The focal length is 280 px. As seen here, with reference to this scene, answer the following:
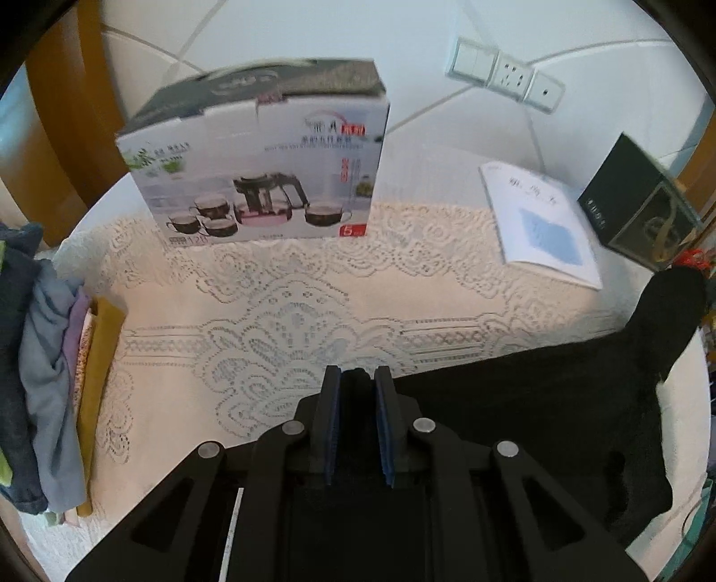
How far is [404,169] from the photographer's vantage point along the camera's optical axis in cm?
32.3

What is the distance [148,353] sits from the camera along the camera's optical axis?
183mm

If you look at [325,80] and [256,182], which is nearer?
[325,80]

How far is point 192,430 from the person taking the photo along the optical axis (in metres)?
0.162

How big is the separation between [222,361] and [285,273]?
0.092 m

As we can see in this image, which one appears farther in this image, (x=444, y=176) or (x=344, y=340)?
(x=444, y=176)

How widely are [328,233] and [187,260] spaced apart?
142 millimetres

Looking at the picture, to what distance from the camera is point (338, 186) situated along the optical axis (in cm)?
20.3

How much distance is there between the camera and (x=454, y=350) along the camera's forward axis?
0.698 ft

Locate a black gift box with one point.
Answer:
(635, 206)

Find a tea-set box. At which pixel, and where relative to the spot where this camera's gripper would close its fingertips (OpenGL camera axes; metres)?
(259, 166), offset (-0.071, 0.133, -0.043)

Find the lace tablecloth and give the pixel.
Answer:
[277,314]

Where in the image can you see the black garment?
(538, 404)

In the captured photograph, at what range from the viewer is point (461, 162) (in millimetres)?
351

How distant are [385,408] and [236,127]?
18.3 centimetres

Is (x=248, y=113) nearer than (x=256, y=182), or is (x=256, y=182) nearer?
(x=248, y=113)

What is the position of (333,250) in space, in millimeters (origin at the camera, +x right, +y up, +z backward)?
(-21, 46, -247)

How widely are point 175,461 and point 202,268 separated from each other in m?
0.171

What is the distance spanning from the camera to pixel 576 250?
0.278 meters

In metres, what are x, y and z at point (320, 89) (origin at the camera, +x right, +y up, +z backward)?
(-0.024, 0.136, -0.137)

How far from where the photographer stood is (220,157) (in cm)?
15.9

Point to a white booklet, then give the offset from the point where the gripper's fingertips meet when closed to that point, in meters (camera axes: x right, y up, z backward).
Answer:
(542, 218), offset (0.245, 0.144, -0.161)
